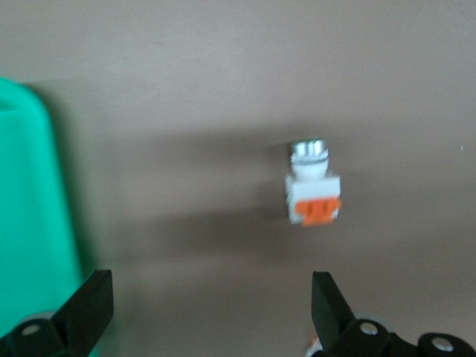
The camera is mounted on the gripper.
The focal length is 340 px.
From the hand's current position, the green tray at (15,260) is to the left.
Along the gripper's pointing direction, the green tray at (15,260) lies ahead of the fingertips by 0.112 meters.
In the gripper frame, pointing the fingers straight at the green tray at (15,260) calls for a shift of 0.173 meters to the left and 0.039 meters down.
